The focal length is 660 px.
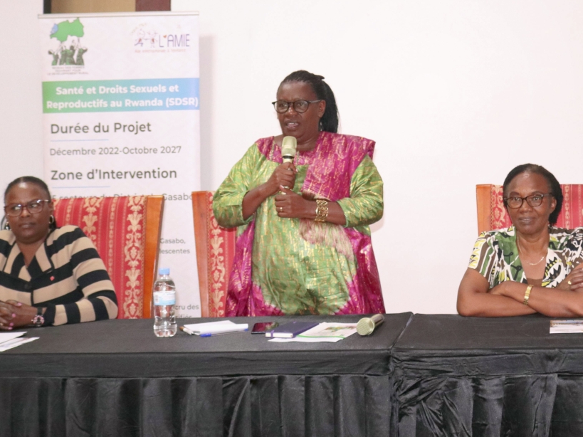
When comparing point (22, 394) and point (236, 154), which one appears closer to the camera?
point (22, 394)

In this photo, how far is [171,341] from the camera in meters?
1.87

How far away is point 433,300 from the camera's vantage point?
164 inches

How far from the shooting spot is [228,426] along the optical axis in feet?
5.47

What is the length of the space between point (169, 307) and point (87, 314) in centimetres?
35

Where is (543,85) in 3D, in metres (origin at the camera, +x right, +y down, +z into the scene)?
(1.53, -0.80, 4.04)

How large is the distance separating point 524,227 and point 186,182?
222 centimetres

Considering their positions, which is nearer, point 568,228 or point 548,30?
point 568,228

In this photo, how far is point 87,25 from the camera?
13.1 ft

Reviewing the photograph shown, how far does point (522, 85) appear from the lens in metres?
4.05

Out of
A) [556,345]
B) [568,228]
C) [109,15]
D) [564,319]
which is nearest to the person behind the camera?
[556,345]

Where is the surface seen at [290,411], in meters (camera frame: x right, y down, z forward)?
(0.00, 0.47, 1.63)

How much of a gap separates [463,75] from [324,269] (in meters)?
2.11

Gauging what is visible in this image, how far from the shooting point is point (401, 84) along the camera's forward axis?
13.6ft

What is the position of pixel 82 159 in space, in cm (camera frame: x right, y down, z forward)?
(-126, -35, 398)

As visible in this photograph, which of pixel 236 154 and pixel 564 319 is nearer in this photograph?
pixel 564 319

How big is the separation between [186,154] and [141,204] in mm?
1211

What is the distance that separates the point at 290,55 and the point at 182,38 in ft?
2.32

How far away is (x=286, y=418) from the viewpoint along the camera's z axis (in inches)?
64.3

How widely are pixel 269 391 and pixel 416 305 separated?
270 centimetres

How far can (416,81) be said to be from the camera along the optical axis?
414cm

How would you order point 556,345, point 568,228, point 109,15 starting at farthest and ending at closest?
point 109,15
point 568,228
point 556,345

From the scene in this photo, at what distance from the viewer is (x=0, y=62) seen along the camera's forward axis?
440cm
